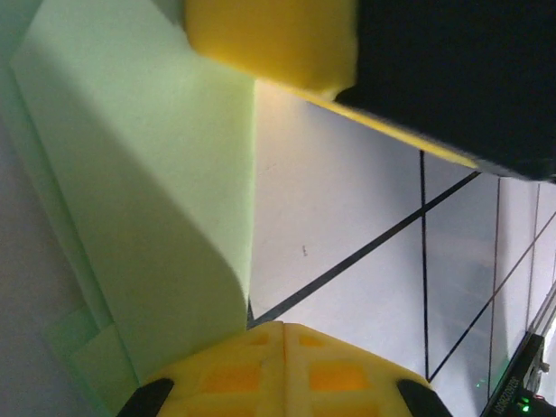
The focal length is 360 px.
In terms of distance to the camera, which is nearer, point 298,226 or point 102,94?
point 102,94

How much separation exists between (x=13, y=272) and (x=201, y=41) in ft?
0.175

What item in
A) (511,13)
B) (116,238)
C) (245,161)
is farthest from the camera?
(245,161)

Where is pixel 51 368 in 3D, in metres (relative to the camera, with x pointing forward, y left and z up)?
(0.066, 0.042, -0.030)

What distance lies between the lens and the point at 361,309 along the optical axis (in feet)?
0.445

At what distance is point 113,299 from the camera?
6.9cm

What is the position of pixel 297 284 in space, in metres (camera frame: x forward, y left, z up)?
(0.109, -0.006, -0.023)

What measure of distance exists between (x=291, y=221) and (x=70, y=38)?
6.7 centimetres

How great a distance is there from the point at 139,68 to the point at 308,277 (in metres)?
0.075

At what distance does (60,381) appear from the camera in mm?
67

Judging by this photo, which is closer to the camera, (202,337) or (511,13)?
(511,13)

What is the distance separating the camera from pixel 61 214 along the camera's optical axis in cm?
6.3

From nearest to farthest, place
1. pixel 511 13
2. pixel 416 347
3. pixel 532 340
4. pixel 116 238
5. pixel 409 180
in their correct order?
pixel 511 13 < pixel 116 238 < pixel 409 180 < pixel 416 347 < pixel 532 340

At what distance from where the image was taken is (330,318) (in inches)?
4.84

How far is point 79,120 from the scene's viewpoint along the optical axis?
2.49 inches

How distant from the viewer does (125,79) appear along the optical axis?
0.220 ft

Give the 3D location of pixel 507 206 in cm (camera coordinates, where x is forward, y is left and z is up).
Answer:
(24.4, -15.7, 0.2)

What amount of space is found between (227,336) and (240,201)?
0.108ft

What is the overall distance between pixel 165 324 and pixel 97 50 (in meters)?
0.055

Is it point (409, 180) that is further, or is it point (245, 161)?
point (409, 180)

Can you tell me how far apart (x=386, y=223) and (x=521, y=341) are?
0.301 meters

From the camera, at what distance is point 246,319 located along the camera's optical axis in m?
0.090

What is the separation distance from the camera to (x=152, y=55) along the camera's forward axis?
70 millimetres
